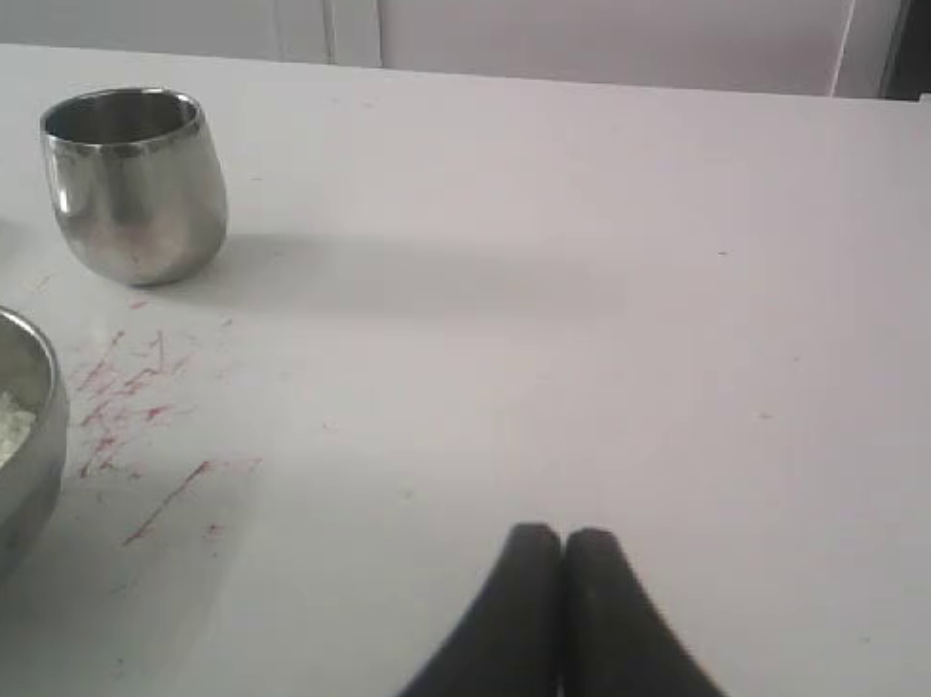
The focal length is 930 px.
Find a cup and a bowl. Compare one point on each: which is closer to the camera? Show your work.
Cup: pixel (135, 183), depth ≈ 41.7 cm
Bowl: pixel (4, 432), depth ≈ 30.0 cm
Depths: 30.0 < 41.7
Answer: bowl
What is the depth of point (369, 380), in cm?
39.9
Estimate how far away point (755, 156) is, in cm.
62.0
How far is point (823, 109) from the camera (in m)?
0.702
